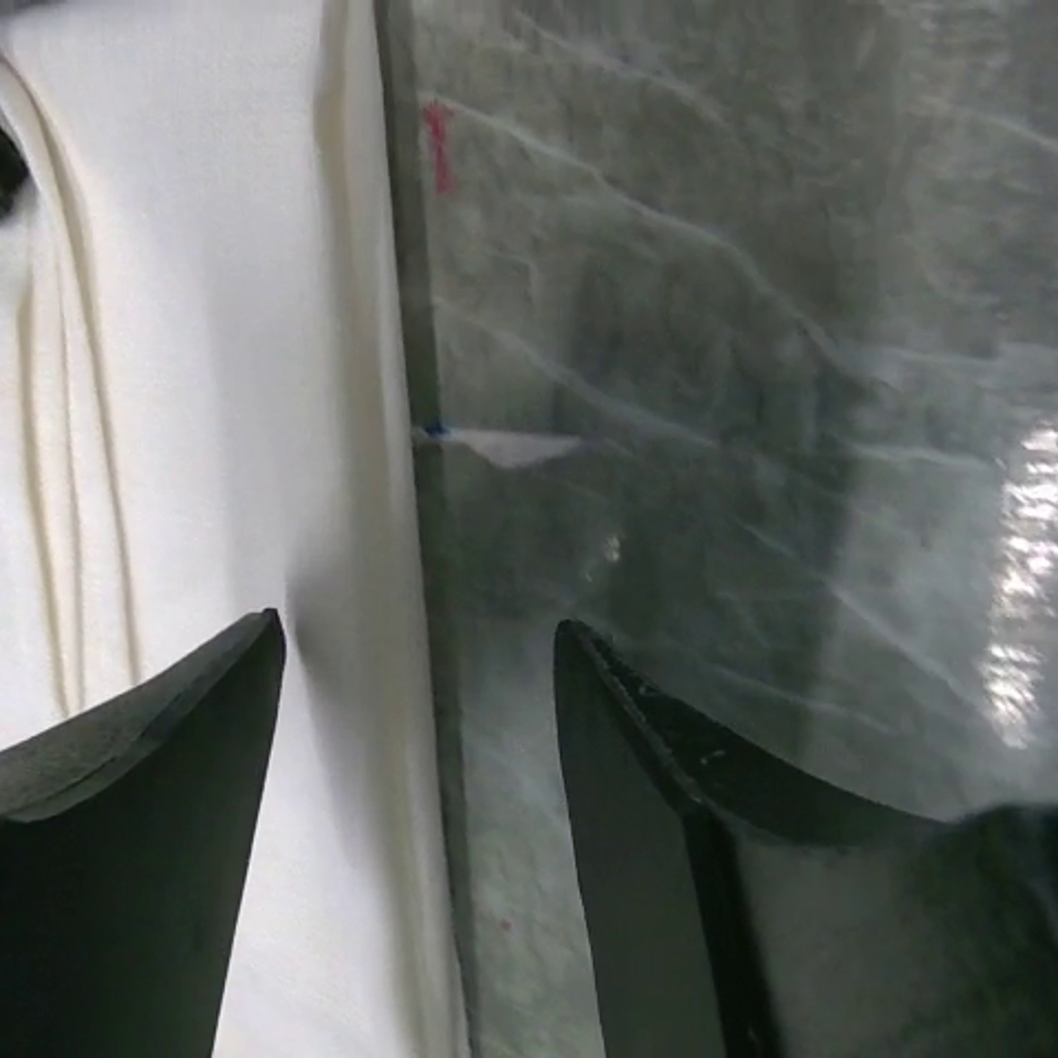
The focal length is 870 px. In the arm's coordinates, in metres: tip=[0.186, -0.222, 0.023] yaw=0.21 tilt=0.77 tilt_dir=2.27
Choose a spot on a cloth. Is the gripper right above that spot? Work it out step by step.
Cloth: pixel (104, 428)
Where the gripper would land: (451, 614)
Error right in the image ≈ -0.073 m
Error up in the image ≈ 0.032 m
Image right, in the arm's axes = (cos(yaw), sin(yaw)) = (cos(0.21), sin(0.21)) = (0.978, 0.208)
Image up, in the arm's axes = (-sin(yaw), cos(yaw)) = (-0.208, 0.978)
Move = error right * image right + error up * image up = -0.073 * (0.978, 0.208) + 0.032 * (-0.208, 0.978) = (-0.078, 0.016) m
Target = tip + move = (0.186, -0.222) + (-0.078, 0.016) = (0.108, -0.206) m
Distance to move = sqrt((-0.078)^2 + 0.016^2) = 0.080 m
Lined up (within 0.02 m)? 0.080 >= 0.02, so no
